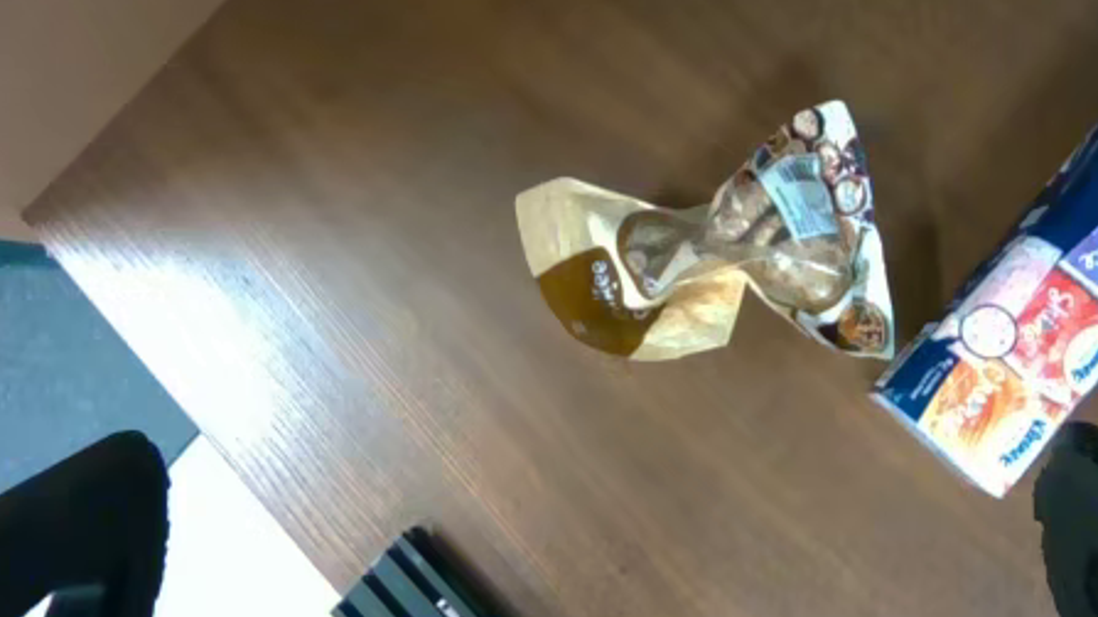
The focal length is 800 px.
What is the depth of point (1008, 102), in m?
0.48
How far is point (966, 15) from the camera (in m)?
0.50
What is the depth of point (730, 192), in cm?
45.3
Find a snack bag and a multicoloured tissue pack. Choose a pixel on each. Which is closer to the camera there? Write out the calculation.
Snack bag: pixel (647, 269), depth ~ 44.3 cm
Multicoloured tissue pack: pixel (1008, 362), depth ~ 39.5 cm
Comparison: 39.5 < 44.3
Answer: multicoloured tissue pack
